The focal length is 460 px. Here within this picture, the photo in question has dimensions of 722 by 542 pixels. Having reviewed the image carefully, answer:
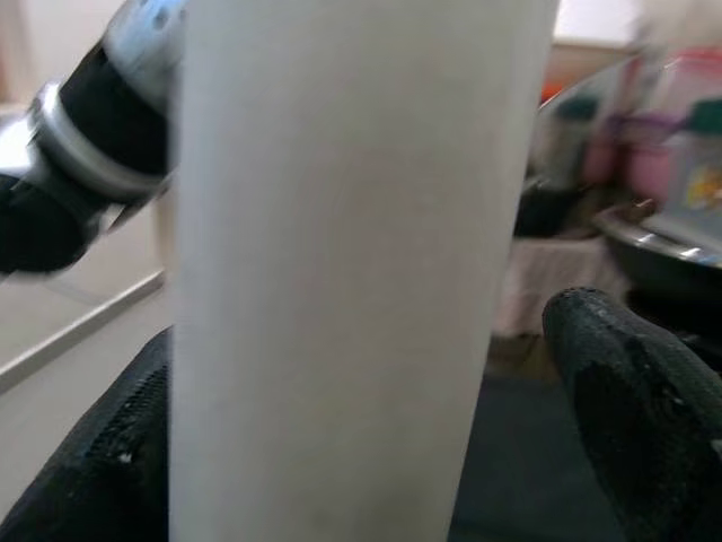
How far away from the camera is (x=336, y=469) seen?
2.35 inches

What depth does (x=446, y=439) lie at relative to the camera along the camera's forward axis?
0.069 meters

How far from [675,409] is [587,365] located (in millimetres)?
19

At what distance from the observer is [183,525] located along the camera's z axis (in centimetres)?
6.3

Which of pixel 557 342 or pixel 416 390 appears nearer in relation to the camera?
pixel 416 390

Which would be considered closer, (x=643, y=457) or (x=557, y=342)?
(x=643, y=457)

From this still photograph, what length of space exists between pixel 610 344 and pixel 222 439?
0.205 ft

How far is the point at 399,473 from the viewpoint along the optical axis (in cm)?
6.4

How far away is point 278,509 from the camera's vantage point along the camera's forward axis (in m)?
0.060

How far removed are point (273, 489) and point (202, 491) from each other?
1.0 centimetres

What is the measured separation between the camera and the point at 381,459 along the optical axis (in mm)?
62

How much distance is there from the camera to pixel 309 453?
58mm

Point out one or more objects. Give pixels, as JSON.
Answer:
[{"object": "leg", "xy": [340, 283]}]

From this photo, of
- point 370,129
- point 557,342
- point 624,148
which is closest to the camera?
point 370,129

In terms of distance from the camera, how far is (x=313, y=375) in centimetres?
5.7

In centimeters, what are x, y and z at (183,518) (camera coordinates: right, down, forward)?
(-2.5, 3.5, 6.3)

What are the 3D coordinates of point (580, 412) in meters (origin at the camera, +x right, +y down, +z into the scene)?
(0.039, 0.027, 0.082)
